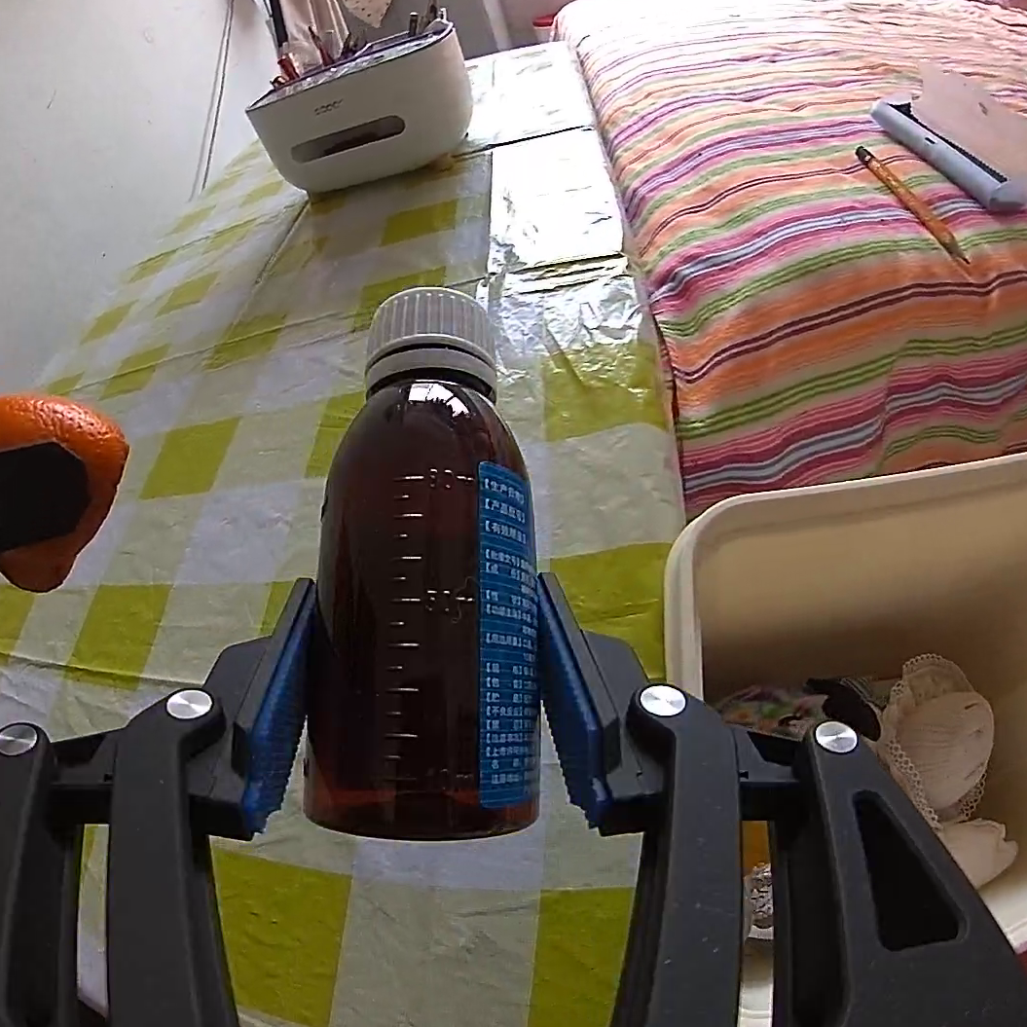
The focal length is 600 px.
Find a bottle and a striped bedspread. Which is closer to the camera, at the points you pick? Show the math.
Bottle: at (422, 658), depth ~ 9.0 cm
Striped bedspread: at (827, 342), depth ~ 24.7 cm
Depths: 9.0 < 24.7
Closer: bottle
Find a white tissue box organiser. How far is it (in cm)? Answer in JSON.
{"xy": [389, 108], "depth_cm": 45.4}
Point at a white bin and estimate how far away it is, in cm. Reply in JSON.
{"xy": [850, 569], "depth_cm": 17.4}
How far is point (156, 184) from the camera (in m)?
0.987
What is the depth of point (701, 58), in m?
0.563
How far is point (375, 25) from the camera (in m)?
1.706
